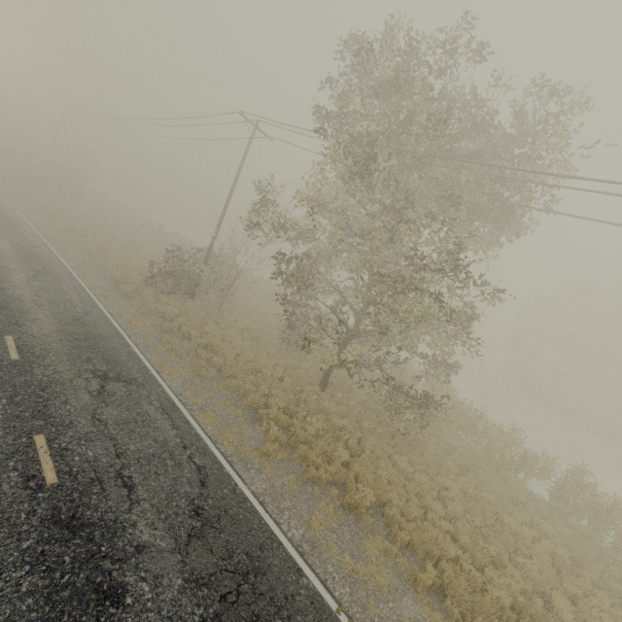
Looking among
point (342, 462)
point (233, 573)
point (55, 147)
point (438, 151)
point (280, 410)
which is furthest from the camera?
point (55, 147)

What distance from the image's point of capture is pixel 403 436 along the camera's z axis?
1399 centimetres

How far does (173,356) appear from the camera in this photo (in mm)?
13266

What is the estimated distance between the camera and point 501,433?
53.1ft

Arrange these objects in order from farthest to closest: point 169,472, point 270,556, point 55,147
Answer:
1. point 55,147
2. point 169,472
3. point 270,556

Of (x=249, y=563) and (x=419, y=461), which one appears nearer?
(x=249, y=563)

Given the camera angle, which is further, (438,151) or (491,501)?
(491,501)

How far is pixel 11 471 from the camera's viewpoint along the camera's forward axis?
20.2 feet

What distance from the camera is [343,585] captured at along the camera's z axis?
680 cm

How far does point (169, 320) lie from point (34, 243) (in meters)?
11.3

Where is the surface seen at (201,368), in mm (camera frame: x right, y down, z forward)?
(-4664, 2467, 13266)

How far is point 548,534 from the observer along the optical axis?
11.3 m

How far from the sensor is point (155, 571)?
5.49 metres

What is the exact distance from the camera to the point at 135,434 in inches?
324

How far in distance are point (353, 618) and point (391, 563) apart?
198cm

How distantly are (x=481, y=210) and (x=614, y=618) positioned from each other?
12624 millimetres

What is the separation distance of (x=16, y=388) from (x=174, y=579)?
6528 mm

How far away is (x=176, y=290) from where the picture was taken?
2222cm

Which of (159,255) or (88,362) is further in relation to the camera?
(159,255)

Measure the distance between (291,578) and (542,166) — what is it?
43.4ft
